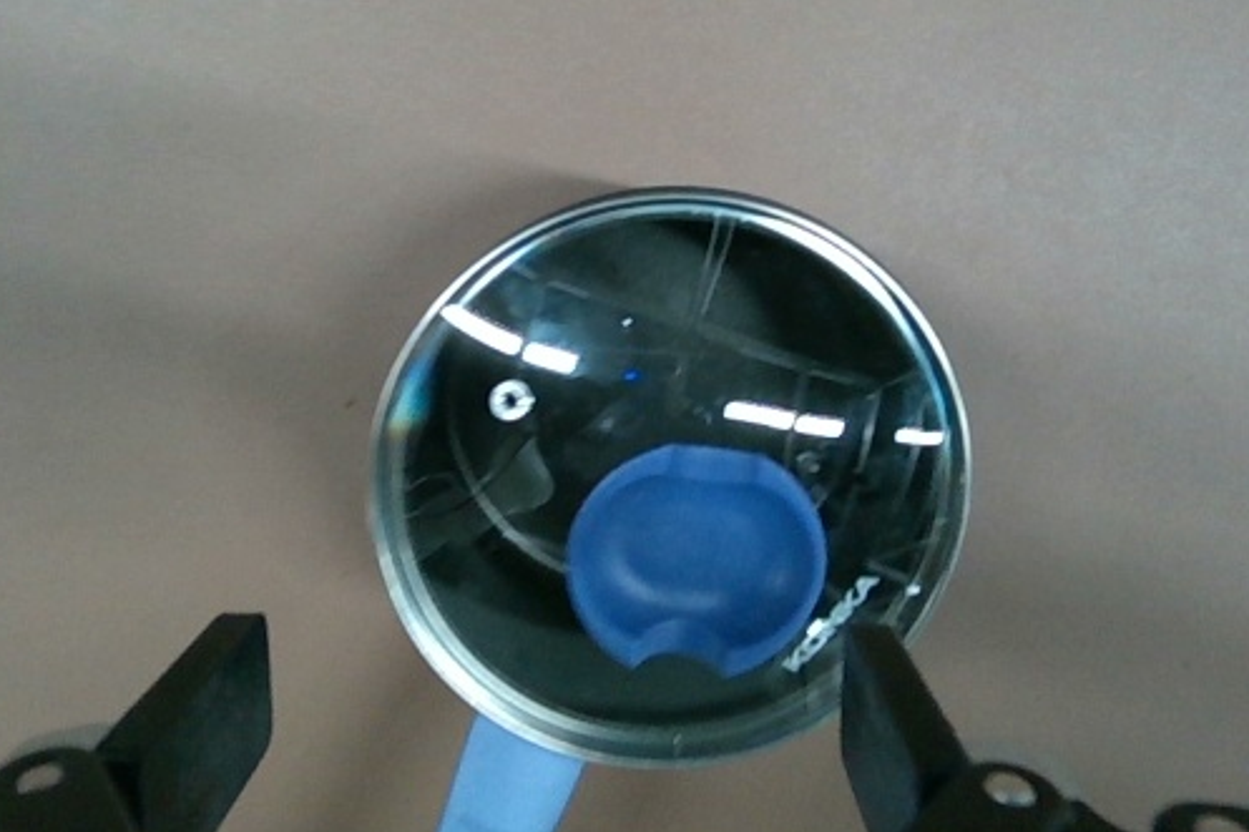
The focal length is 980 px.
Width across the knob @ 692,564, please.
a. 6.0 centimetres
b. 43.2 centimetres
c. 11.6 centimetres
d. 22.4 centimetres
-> a
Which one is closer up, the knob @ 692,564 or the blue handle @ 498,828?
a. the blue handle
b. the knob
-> b
